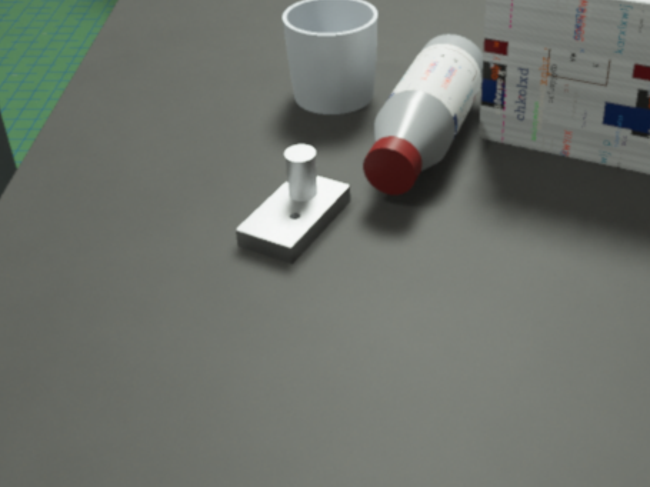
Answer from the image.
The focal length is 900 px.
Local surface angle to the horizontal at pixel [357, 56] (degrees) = 87
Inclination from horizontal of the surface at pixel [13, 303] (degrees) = 0
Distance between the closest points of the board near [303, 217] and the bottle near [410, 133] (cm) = 1.0
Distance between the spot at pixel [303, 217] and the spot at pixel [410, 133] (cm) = 7.6
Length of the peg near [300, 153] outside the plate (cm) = 2.6
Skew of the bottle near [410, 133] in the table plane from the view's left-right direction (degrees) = 68
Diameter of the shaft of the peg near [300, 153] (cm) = 1.6
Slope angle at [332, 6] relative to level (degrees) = 89
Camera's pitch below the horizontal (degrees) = 38
